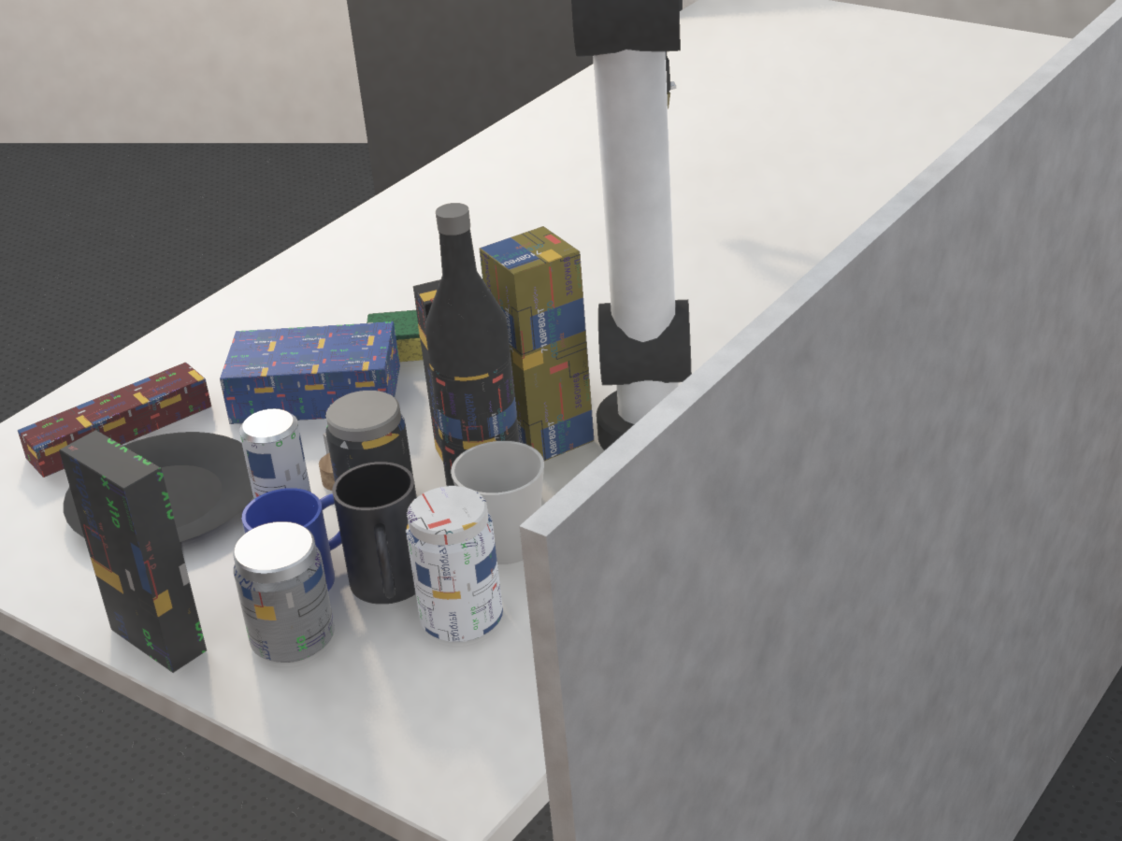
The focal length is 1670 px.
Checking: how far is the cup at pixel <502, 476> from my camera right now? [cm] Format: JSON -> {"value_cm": 156}
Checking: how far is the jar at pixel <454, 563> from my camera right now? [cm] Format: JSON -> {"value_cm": 140}
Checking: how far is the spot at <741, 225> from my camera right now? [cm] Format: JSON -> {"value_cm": 206}
